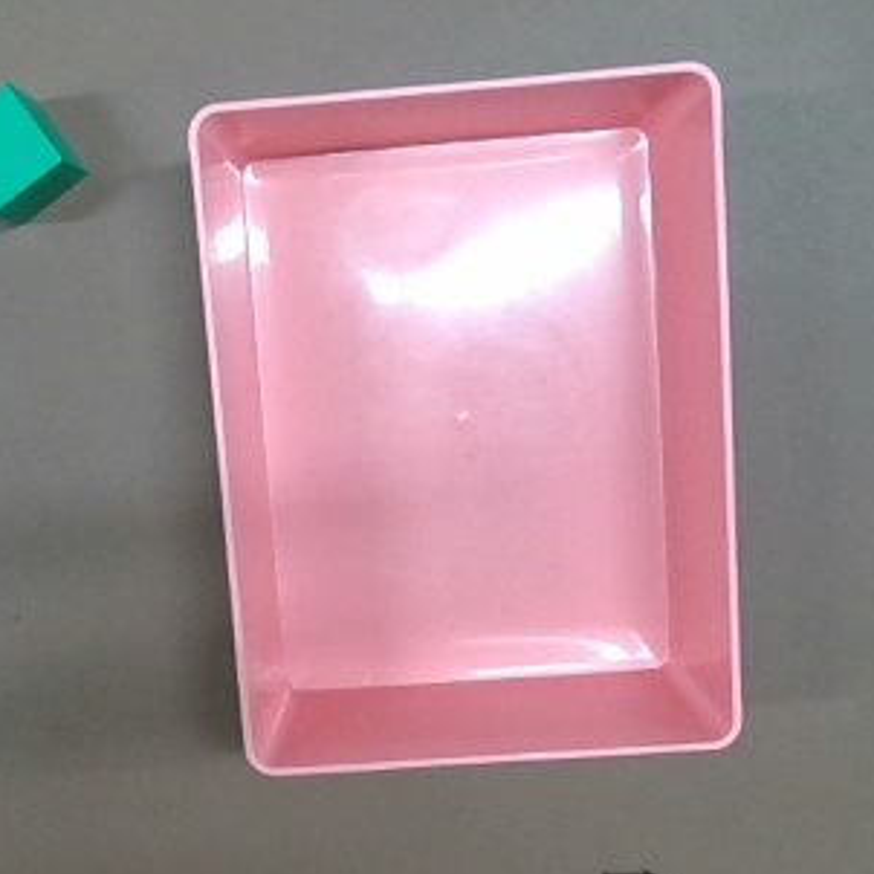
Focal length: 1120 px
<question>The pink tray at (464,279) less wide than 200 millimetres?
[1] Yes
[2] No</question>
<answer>[2]</answer>
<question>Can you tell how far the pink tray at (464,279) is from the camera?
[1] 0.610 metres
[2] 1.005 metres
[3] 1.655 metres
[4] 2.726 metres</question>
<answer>[1]</answer>
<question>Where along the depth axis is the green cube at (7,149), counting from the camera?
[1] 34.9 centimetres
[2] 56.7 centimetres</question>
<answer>[2]</answer>
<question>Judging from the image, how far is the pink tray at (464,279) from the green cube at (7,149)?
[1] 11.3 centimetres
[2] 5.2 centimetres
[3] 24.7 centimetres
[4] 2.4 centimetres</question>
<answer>[3]</answer>
